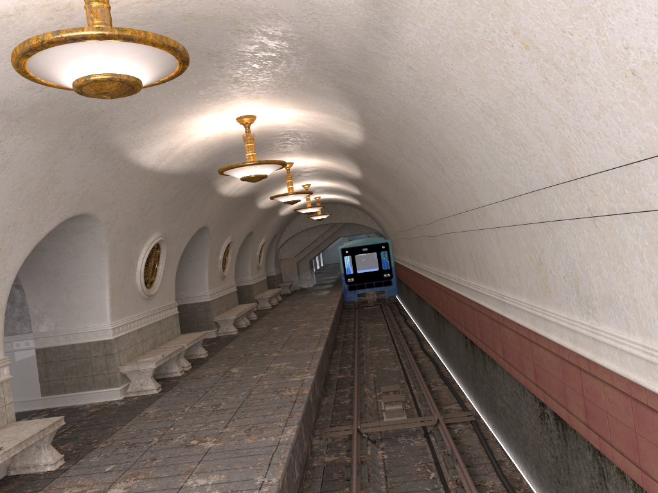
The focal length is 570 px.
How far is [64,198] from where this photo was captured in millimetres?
6936

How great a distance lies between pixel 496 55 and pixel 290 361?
26.4 ft

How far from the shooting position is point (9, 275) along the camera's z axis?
6.42m

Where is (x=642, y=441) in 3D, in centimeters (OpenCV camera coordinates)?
(184, 114, 333)

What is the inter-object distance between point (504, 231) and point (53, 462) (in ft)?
17.3

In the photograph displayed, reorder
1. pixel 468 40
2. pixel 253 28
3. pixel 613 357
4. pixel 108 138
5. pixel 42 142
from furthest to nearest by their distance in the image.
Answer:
pixel 108 138 → pixel 42 142 → pixel 253 28 → pixel 613 357 → pixel 468 40

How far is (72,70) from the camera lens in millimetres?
3231

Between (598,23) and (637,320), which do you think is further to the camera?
(637,320)

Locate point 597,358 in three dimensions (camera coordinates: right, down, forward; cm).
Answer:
(178, 74, 377)

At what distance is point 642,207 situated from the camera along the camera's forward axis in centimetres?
274

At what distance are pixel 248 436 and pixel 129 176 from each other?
13.4 feet

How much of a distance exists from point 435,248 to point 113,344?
5916 millimetres

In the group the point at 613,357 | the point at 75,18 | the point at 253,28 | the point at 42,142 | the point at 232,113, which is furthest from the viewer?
the point at 232,113

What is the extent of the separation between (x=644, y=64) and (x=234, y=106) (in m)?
6.13

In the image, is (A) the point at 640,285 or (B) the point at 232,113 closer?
(A) the point at 640,285

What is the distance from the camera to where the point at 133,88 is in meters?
3.49

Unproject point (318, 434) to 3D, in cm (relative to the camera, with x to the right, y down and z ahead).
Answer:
(-17, 305, 923)

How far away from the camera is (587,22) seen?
2298 millimetres

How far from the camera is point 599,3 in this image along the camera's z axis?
215 cm

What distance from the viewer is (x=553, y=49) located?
2.66 meters

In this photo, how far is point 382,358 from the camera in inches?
594

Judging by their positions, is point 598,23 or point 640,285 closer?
point 598,23

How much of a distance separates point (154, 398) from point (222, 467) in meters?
3.70
